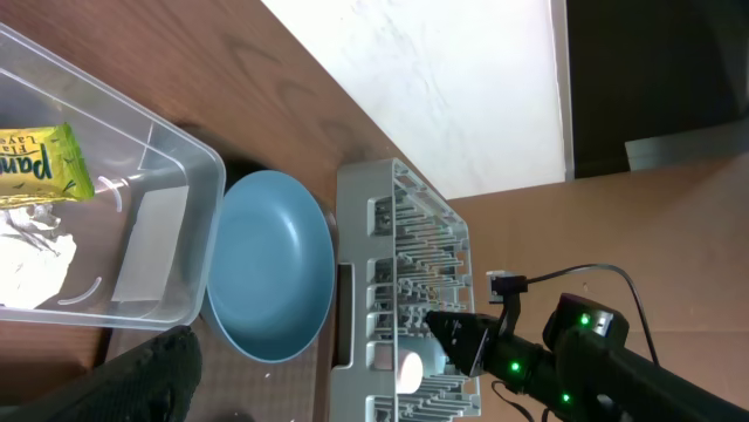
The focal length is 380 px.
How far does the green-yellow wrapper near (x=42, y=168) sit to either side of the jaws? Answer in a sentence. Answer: Compared with the fingertips, the green-yellow wrapper near (x=42, y=168) sits off to the side by 203 mm to the left.
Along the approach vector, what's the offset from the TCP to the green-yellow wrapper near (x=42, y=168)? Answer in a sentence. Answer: Depth-wise, along the approach, the green-yellow wrapper near (x=42, y=168) lies in front of the fingers by 145 mm.
